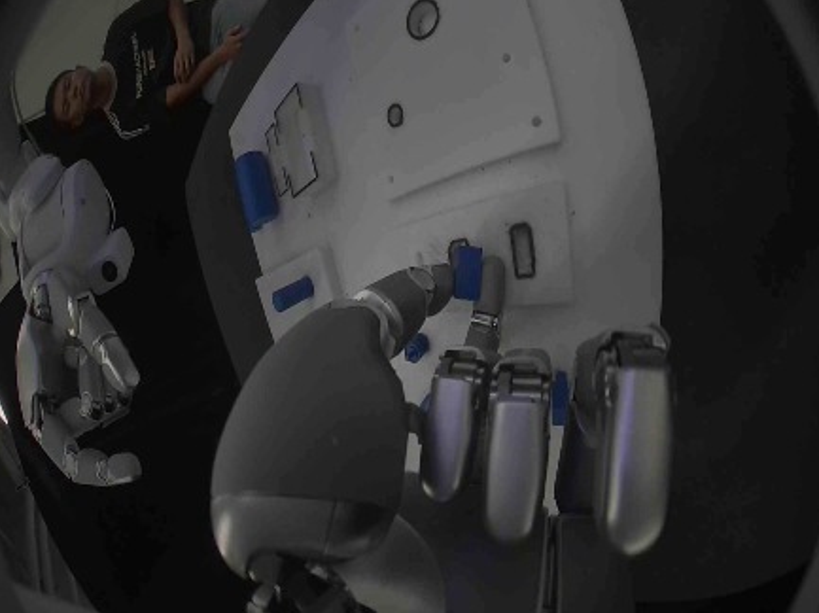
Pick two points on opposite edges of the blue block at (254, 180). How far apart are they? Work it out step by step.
True size ≈ 6.0 cm
Edge pixels: (248, 154), (265, 222)
Size in pixels = √((265 − 248)² + (222 − 154)²) = 70 px
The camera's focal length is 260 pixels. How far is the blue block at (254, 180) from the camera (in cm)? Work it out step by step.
Distance from the camera = focal length × true size / size in pixels = 260 × 6.0 / 70 = 22.3 cm
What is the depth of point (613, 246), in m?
0.108
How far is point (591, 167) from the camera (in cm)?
10.2
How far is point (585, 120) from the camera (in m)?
0.095
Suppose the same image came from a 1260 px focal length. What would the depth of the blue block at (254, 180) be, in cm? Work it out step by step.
Distance from the camera = focal length × true size / size in pixels = 1260 × 6.0 / 70 = 108.0 cm
